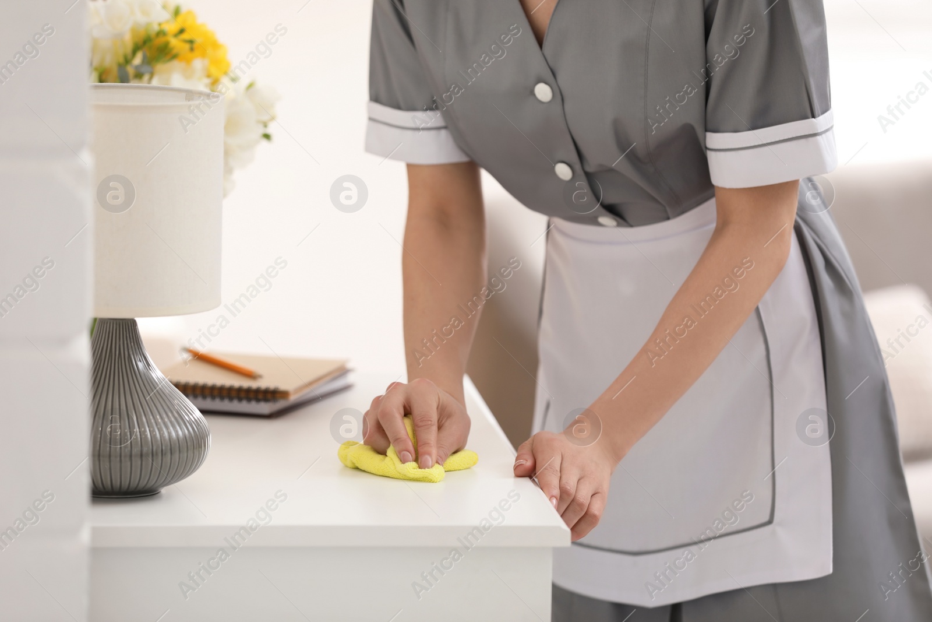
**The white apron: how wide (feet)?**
1.2

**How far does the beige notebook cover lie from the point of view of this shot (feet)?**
4.3

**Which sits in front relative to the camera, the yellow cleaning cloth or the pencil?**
yellow cleaning cloth

